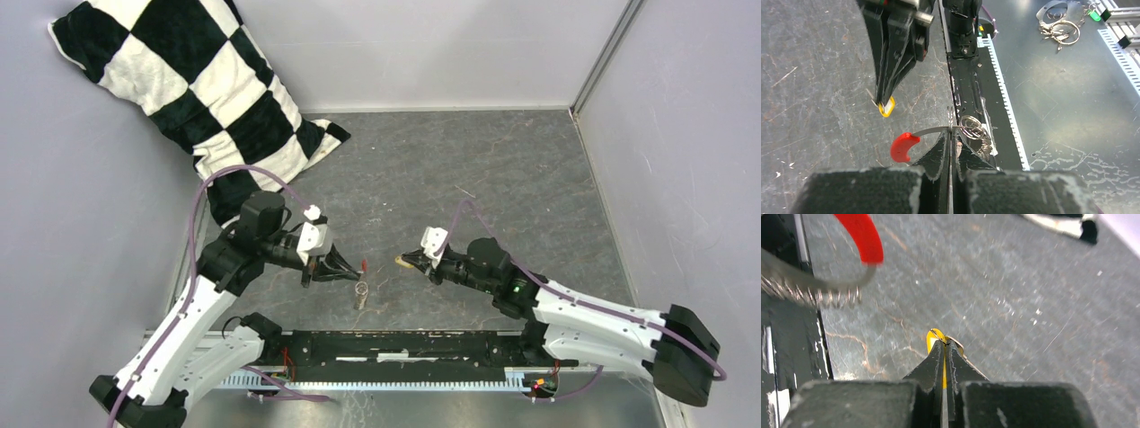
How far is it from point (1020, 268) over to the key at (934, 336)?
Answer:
32.6 cm
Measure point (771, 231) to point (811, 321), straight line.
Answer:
15.3 cm
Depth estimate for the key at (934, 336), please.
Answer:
15.3 cm
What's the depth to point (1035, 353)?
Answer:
33.4 cm
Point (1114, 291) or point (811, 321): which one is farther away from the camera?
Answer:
Point (1114, 291)
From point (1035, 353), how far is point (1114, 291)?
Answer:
25.6 cm
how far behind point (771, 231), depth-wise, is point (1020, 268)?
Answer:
11.0 cm
